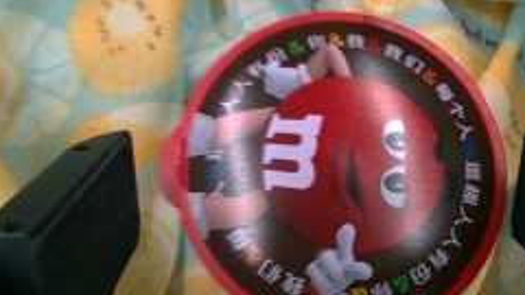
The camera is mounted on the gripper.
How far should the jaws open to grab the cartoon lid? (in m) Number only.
0.062
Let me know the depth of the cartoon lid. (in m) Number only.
0.087
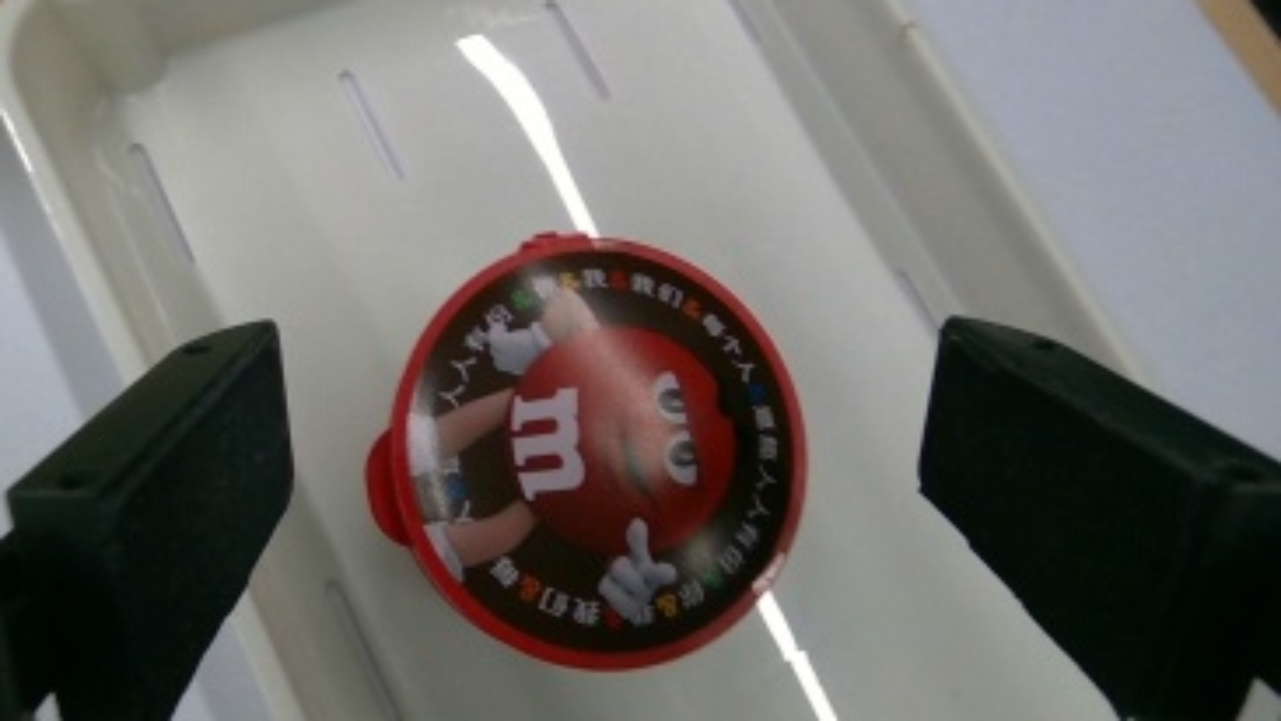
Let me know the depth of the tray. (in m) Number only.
0.204
